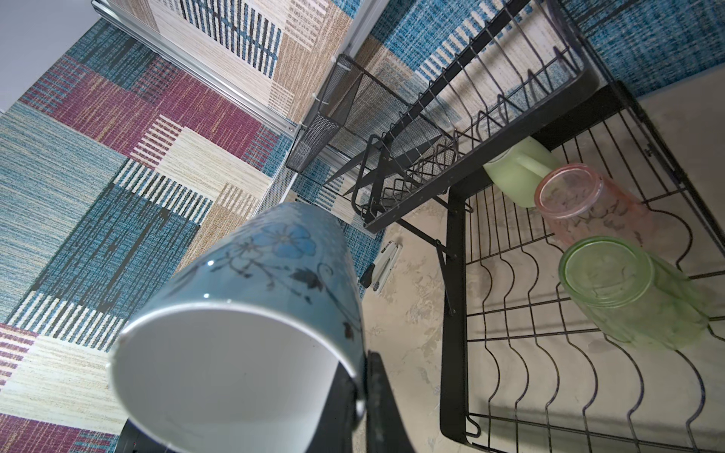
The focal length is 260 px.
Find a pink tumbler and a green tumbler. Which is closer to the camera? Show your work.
Pink tumbler: at (585, 206), depth ≈ 26.3 cm
Green tumbler: at (635, 296), depth ≈ 20.4 cm
Compare the depths: 20.4 < 26.3
Answer: green tumbler
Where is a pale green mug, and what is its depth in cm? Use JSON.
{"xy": [519, 167], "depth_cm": 36.2}
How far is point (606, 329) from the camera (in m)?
0.253
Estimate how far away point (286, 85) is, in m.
0.661
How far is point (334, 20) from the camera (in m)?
0.467
